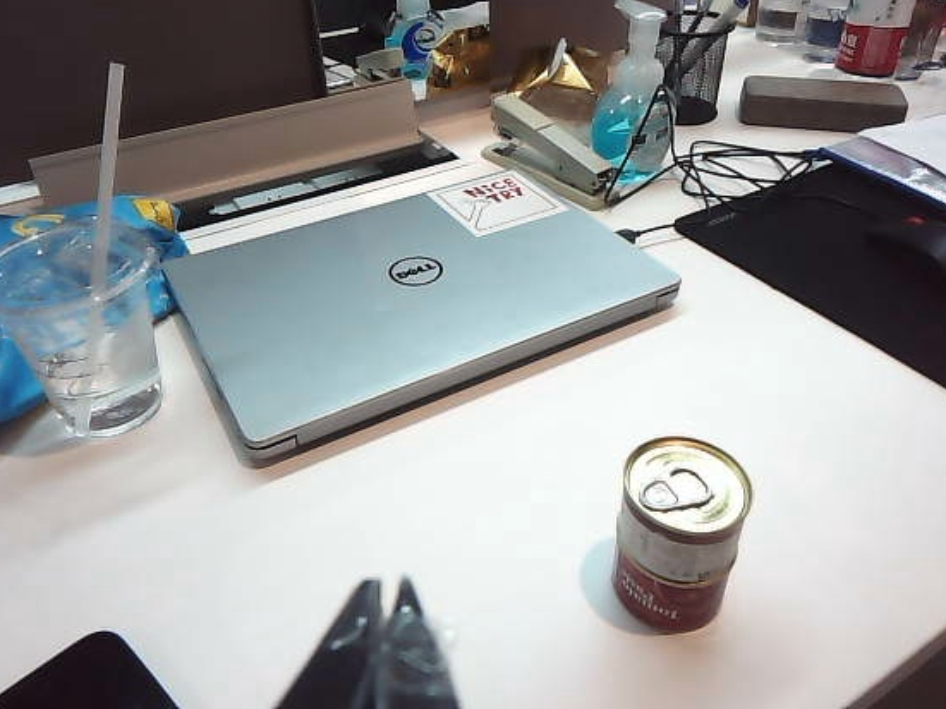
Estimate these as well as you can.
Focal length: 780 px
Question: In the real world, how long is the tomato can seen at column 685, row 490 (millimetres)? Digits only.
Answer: 87

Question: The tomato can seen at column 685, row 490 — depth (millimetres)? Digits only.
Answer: 338

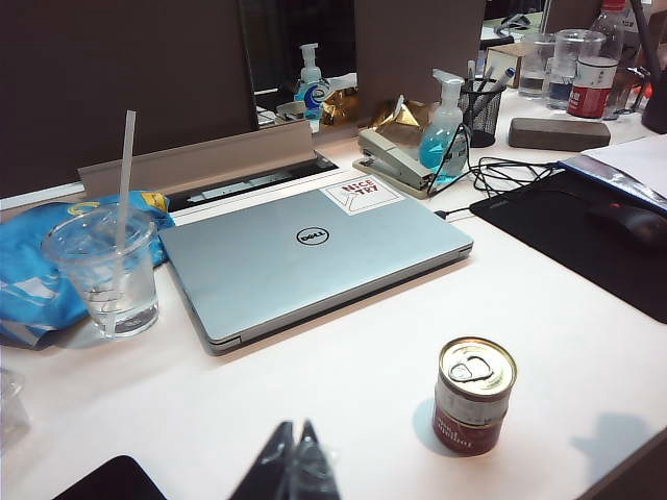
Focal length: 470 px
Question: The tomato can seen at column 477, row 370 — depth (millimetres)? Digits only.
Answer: 337

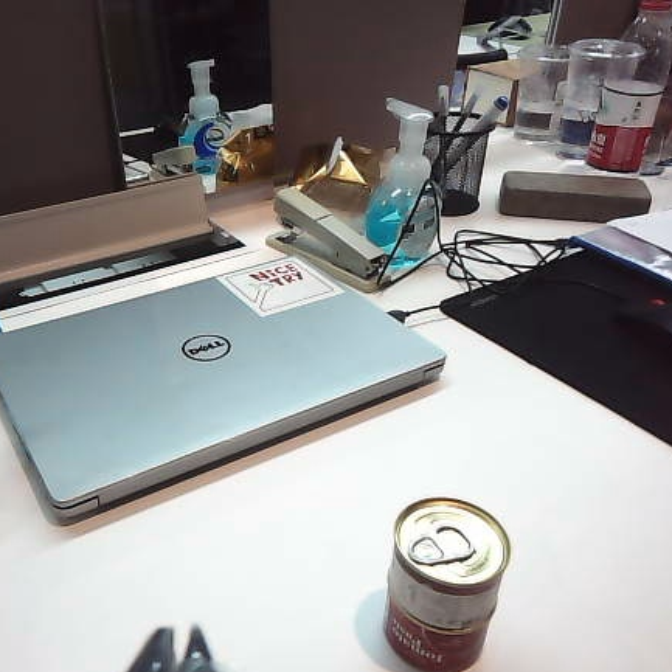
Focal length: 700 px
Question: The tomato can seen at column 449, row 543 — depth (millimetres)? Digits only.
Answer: 338

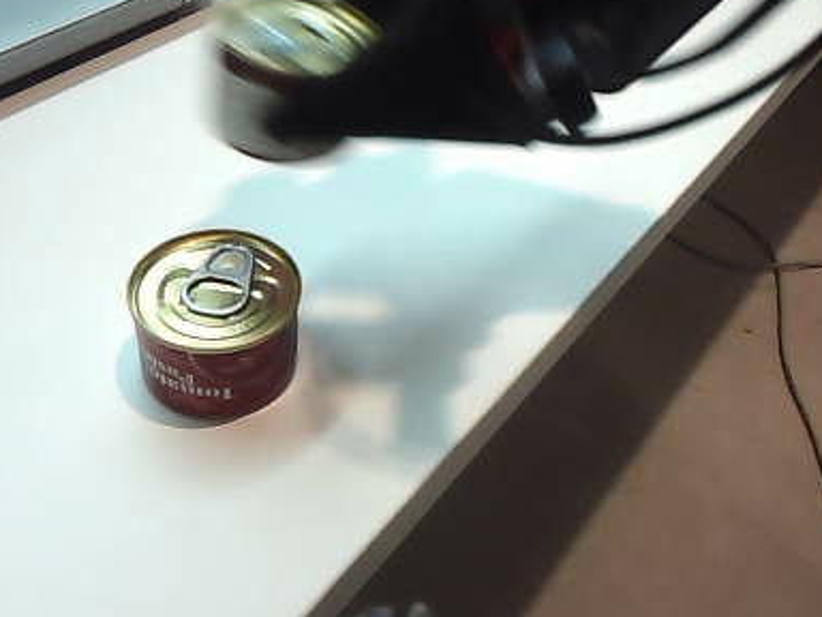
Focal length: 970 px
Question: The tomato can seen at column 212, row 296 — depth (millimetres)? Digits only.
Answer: 311

